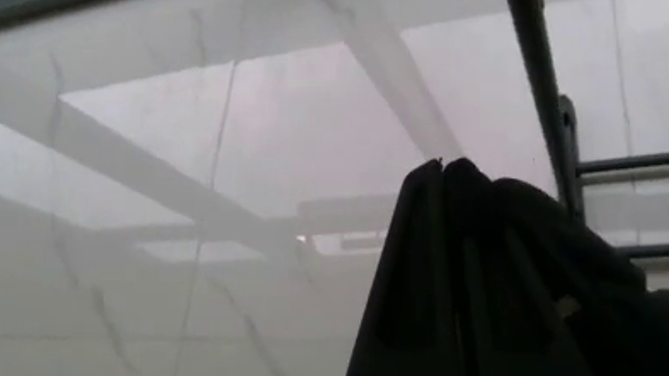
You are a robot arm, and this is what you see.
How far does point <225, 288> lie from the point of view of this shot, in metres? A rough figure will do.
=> 1.05
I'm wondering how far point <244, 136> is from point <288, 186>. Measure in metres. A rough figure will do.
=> 0.16
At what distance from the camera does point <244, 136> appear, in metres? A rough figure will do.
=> 1.14
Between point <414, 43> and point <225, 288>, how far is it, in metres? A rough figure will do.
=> 0.58
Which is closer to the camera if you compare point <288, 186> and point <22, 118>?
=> point <288, 186>
